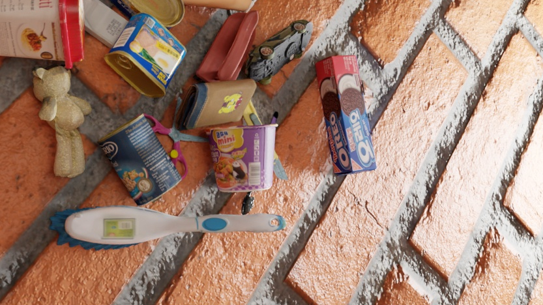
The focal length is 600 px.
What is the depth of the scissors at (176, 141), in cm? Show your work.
Edge pixels: (145, 113), (183, 178)
Real size across the view ≈ 11.4 cm
Apparent size = √((183 - 145)² + (178 - 113)²) = 75 px
Distance from the camera = focal length × real size / apparent size = 600 × 11.4 / 75 = 91.2 cm
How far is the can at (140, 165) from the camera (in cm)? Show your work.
Edge pixels: (119, 127), (161, 196)
Real size across the view ≈ 11.4 cm
Apparent size = √((161 - 119)² + (196 - 127)²) = 81 px
Distance from the camera = focal length × real size / apparent size = 600 × 11.4 / 81 = 84.4 cm
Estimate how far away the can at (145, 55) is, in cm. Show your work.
Edge pixels: (119, 36), (175, 74)
Real size across the view ≈ 10.0 cm
Apparent size = √((175 - 119)² + (74 - 36)²) = 68 px
Distance from the camera = focal length × real size / apparent size = 600 × 10.0 / 68 = 88.2 cm
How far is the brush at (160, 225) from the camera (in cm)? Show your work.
Edge pixels: (58, 238), (284, 219)
Real size across the view ≈ 31.4 cm
Apparent size = √((284 - 58)² + (238 - 219)²) = 227 px
Distance from the camera = focal length × real size / apparent size = 600 × 31.4 / 227 = 83.0 cm
